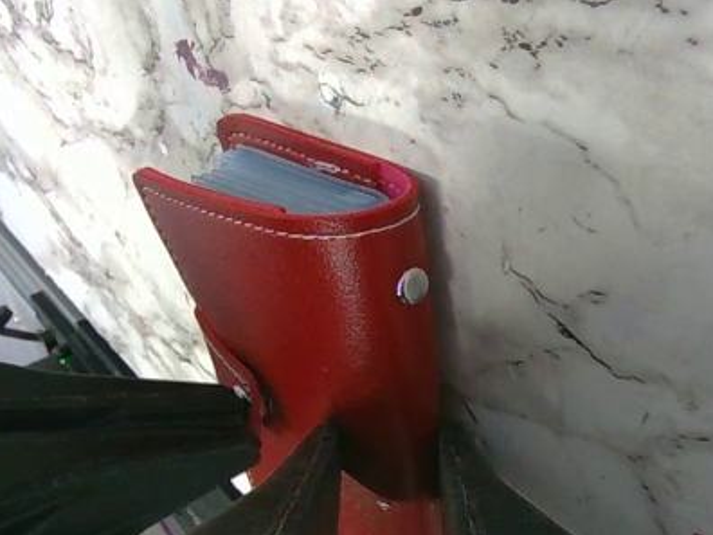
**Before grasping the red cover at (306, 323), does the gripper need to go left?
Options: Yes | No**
Yes

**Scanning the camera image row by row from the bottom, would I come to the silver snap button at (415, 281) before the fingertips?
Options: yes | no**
no

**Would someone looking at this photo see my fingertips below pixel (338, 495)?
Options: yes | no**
no

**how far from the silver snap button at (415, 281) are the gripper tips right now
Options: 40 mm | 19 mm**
40 mm

